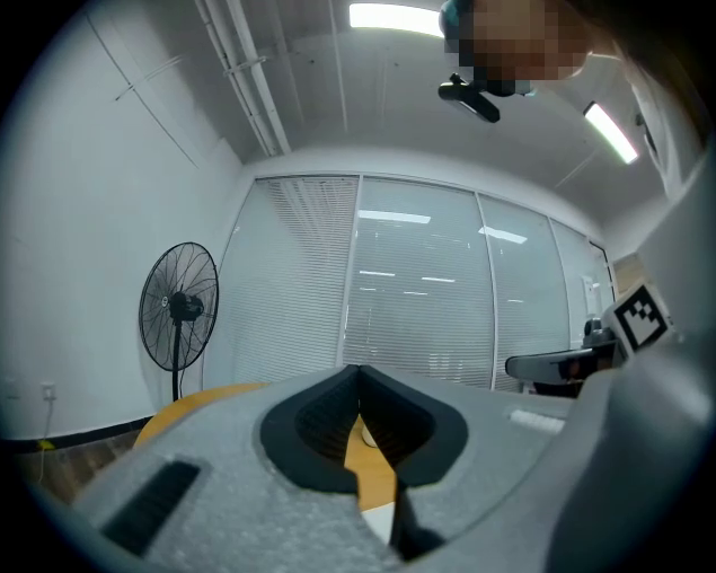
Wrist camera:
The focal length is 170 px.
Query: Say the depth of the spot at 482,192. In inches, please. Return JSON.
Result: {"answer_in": 54.2}
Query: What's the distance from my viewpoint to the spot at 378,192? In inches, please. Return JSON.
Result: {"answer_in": 53.6}
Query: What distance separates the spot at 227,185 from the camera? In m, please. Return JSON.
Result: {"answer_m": 1.308}
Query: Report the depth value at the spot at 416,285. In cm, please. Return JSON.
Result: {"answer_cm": 115.3}
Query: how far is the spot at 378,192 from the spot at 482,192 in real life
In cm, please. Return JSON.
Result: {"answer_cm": 109.7}
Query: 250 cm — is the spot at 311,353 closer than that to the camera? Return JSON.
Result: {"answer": true}
